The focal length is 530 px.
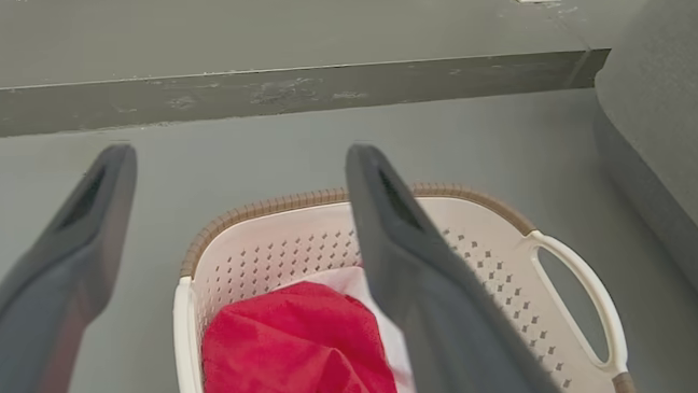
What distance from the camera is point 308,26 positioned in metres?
0.685

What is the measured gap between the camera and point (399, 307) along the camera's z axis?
8.4 cm

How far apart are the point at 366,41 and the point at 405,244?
63.9 cm

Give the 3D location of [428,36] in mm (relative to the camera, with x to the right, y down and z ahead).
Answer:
(105, -215, 720)

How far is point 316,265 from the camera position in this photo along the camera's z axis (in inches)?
19.21

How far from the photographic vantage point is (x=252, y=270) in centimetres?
45.1

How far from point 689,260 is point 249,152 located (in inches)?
17.76

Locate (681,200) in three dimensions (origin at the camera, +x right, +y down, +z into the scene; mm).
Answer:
(301, 1, 559)

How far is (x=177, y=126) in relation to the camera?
2.043ft

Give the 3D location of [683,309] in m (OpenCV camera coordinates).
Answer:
(0.322, 0.108, 0.604)

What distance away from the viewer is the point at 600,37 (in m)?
0.794

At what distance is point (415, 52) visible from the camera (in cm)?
69.2

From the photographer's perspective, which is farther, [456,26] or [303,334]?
[456,26]

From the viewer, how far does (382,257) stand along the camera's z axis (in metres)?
0.087

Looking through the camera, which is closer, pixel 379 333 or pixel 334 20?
pixel 379 333

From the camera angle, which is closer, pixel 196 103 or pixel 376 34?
pixel 196 103

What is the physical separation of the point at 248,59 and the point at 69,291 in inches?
22.95

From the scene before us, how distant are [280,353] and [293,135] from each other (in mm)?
321

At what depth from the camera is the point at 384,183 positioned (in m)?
0.096

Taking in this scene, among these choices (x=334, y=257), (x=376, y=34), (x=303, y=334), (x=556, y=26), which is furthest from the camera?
(x=556, y=26)

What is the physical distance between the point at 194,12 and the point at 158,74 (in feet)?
0.458

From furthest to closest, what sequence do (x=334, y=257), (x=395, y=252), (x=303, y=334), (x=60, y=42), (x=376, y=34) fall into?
(x=376, y=34)
(x=60, y=42)
(x=334, y=257)
(x=303, y=334)
(x=395, y=252)

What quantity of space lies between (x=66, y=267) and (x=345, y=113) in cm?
64.0
